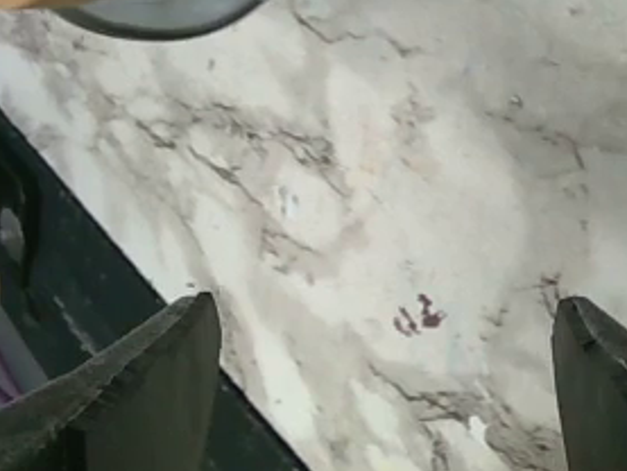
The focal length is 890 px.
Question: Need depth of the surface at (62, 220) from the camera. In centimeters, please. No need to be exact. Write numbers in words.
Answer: Forty-five centimetres

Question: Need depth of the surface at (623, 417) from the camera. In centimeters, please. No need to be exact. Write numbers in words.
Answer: Nine centimetres

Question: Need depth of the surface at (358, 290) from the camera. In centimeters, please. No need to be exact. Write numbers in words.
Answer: Twenty-seven centimetres

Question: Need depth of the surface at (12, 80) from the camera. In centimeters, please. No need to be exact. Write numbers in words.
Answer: Forty-six centimetres

